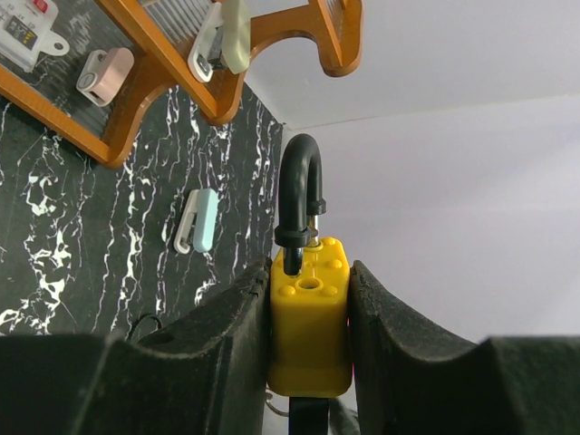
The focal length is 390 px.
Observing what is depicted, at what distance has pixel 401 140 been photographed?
883mm

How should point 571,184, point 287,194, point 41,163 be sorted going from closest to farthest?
point 287,194, point 41,163, point 571,184

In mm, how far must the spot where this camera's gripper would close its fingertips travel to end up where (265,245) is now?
718

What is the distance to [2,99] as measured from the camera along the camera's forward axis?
0.381 metres

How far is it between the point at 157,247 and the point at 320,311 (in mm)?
484

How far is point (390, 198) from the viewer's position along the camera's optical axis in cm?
85.3

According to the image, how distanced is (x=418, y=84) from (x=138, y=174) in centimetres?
58.2

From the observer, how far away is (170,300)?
1.889 feet

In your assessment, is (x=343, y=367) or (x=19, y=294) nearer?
(x=343, y=367)

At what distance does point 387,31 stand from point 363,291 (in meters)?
0.678

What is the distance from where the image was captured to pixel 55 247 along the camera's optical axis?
0.421 metres

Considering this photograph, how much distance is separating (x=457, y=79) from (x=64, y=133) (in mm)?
698

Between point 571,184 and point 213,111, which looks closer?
point 213,111

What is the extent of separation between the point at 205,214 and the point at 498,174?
0.581m

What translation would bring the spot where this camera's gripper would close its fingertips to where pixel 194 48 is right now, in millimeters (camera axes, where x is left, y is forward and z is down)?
(99, 233, -181)

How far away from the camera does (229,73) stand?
1.438 feet

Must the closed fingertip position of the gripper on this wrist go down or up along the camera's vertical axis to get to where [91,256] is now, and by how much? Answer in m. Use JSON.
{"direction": "down", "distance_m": 0.025}

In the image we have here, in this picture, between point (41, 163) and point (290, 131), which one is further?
point (290, 131)

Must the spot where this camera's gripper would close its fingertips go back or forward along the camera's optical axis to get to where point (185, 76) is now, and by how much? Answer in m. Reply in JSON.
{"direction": "forward", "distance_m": 0.228}

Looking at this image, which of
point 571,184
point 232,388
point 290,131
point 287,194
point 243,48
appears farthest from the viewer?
point 290,131

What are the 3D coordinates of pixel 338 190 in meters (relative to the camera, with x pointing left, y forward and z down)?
(-0.115, 0.913, -0.062)

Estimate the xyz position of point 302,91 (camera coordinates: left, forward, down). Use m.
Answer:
(-0.028, 0.856, -0.275)

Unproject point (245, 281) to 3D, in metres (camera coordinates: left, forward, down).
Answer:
(0.013, 0.117, 0.019)

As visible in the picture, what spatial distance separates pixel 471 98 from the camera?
0.814 metres

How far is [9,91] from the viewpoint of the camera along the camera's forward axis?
36.1cm

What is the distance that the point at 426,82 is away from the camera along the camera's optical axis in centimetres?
78.9

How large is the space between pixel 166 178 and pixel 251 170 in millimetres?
264
